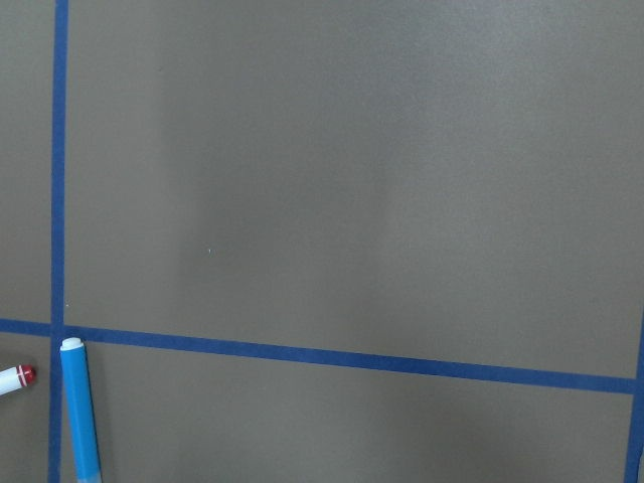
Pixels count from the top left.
<question>Compare the surface at column 599, row 142 with the surface at column 128, row 235: which one is closer to the camera?</question>
<answer>the surface at column 599, row 142</answer>
<question>So how far away from us is the surface at column 476, row 162 in this picture?</question>
<answer>29.2 centimeters</answer>
<question>Could you estimate how far the surface at column 103, row 170 is from the camera?</question>
<answer>32.5 centimeters</answer>
<question>Can you tell how far the surface at column 491, row 313 is from the camera?</question>
<answer>29.6 centimeters</answer>
<question>Depth to the surface at column 573, row 428, please.</question>
<answer>29.4 centimeters</answer>
